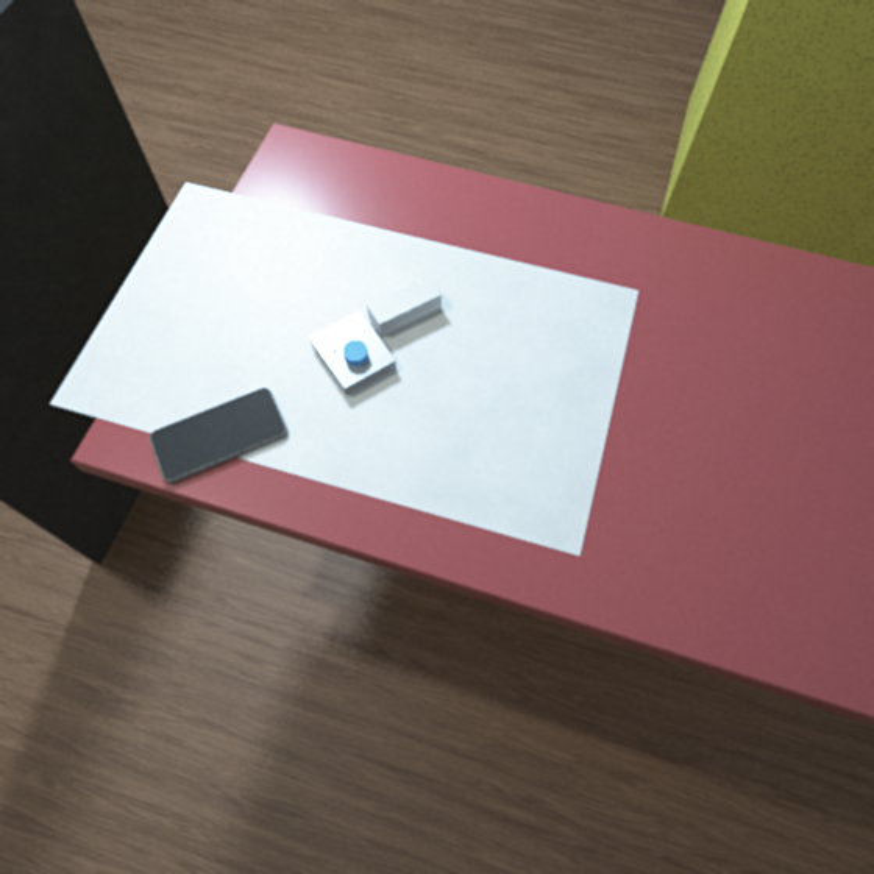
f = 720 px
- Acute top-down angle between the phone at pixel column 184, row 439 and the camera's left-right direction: 26°
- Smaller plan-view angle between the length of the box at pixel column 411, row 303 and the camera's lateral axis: 30°
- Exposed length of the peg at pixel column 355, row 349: 12 mm
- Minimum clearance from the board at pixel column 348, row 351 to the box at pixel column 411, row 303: 8 mm
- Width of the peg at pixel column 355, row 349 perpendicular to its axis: 29 mm
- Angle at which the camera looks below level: 64°
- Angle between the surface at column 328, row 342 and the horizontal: 1°
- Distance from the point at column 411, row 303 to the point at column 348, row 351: 98 mm
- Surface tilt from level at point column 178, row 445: 0°
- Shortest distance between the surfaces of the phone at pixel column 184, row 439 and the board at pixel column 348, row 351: 69 mm
